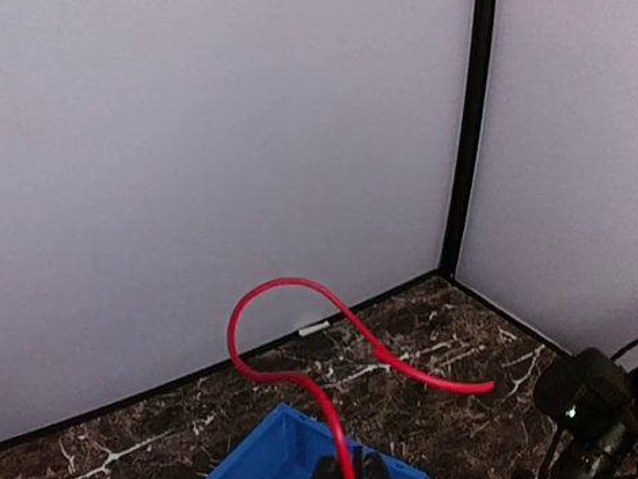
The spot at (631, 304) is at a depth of 27.6 inches.
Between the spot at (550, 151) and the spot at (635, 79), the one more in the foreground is the spot at (635, 79).
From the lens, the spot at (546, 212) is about 32.5 inches away.
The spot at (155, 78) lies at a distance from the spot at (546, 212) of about 28.4 inches.
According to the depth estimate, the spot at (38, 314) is 22.2 inches from the camera.
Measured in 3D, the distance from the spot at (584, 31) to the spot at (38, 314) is 37.6 inches.
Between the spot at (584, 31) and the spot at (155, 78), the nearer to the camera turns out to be the spot at (155, 78).
